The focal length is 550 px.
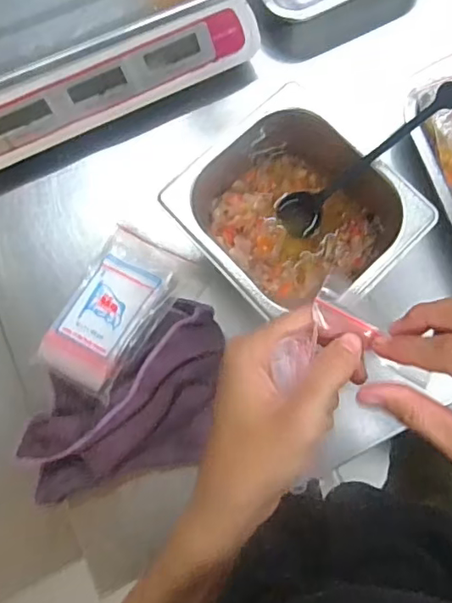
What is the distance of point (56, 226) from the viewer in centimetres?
54.9

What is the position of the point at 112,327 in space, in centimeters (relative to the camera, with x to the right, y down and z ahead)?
(-9.9, 2.1, 50.4)

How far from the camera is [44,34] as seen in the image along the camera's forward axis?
1.576 feet

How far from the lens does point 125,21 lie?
472 millimetres

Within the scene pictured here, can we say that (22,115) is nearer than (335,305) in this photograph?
No

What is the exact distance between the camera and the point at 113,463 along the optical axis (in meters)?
0.48

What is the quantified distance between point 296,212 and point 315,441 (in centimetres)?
27.8

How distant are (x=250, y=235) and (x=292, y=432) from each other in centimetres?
26.4

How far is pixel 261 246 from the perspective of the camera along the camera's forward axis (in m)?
0.50

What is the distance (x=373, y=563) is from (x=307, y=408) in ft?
1.21

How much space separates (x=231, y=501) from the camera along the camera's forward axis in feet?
0.87

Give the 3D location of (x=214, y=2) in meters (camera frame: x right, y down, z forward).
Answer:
(-0.012, -0.274, 0.477)

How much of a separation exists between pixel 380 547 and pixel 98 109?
50.2 centimetres

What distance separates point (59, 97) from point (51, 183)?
0.296 feet

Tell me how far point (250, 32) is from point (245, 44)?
0.01m

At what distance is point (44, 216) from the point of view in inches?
21.72

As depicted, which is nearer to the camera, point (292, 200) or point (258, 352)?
point (258, 352)

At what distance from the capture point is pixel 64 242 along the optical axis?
0.54 metres

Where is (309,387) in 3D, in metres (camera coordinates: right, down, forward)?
(0.040, 0.040, 0.264)

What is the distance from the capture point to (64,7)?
48.6 centimetres

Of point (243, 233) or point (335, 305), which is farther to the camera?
point (243, 233)
